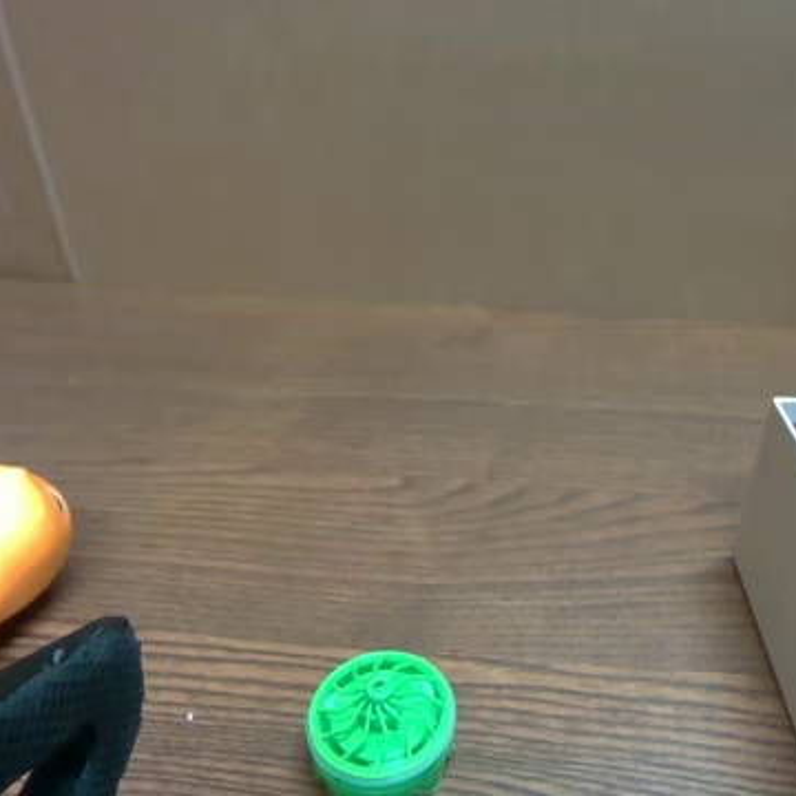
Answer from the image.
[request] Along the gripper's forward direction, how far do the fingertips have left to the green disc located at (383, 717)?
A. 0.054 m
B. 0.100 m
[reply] B
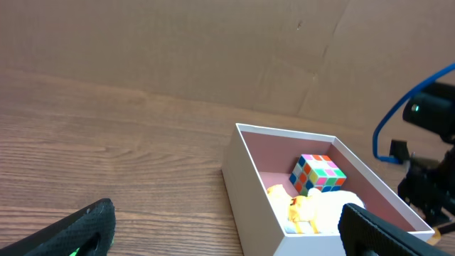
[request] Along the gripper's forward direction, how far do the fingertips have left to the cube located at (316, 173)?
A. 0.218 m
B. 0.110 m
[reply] A
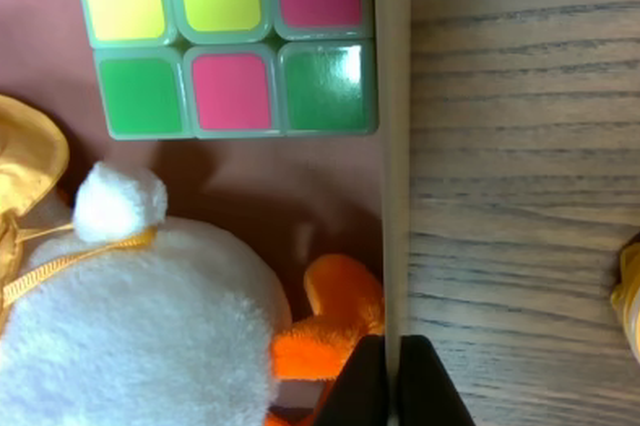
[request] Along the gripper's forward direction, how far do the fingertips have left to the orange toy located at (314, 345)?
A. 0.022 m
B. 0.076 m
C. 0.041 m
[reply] C
